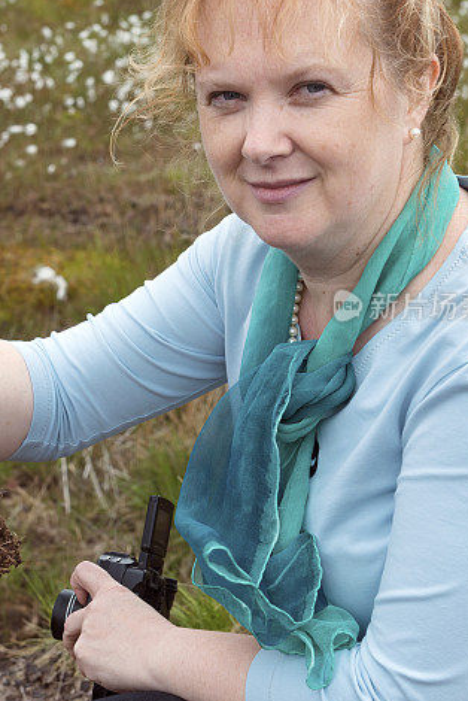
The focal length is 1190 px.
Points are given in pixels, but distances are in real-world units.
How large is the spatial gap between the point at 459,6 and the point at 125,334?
898cm

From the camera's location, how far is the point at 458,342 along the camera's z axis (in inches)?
65.4

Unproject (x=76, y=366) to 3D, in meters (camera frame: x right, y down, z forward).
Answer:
(-0.31, 0.03, 2.33)

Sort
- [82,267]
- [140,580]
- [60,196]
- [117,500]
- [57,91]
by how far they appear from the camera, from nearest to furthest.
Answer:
1. [140,580]
2. [117,500]
3. [82,267]
4. [60,196]
5. [57,91]

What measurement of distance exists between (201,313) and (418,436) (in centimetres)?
73

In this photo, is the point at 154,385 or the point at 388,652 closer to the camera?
the point at 388,652

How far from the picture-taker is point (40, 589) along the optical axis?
10.9ft

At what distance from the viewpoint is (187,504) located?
213 centimetres

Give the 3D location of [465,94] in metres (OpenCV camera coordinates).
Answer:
(1.30, -1.44, 6.71)

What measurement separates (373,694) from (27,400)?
92 centimetres

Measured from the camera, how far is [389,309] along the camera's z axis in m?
1.82

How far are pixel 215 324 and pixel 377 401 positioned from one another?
23.9 inches

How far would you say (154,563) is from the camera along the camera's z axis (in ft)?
6.92

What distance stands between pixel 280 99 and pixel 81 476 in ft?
7.54

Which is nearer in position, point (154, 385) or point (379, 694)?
point (379, 694)

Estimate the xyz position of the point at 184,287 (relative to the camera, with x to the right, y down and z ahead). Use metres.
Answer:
(-0.10, -0.12, 2.29)

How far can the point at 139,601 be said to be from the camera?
1.98 metres

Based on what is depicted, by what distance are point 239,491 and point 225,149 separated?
1.85 feet

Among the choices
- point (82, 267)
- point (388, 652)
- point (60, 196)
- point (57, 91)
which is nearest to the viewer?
point (388, 652)

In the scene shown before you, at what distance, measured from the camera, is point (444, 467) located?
1630 mm

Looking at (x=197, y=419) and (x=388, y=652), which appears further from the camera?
(x=197, y=419)

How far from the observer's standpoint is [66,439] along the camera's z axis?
2381 mm

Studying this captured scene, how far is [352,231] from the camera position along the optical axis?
1839 millimetres
